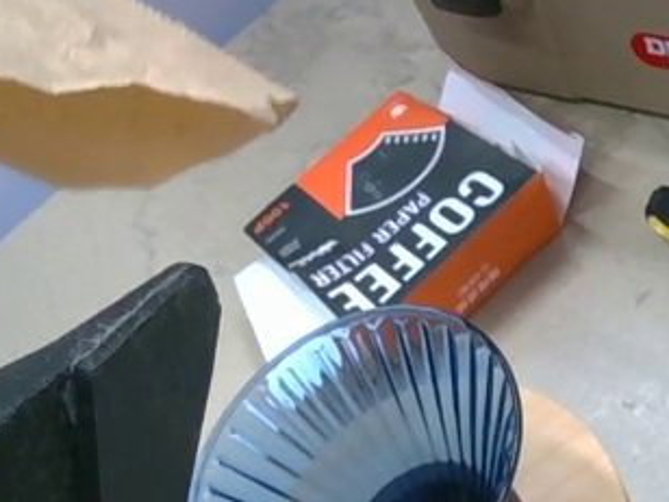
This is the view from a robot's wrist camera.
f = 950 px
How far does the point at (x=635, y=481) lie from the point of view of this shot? approx. 418 millimeters
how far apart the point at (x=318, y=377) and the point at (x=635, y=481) approx. 204 millimeters
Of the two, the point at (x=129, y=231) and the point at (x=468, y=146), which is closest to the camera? the point at (x=468, y=146)
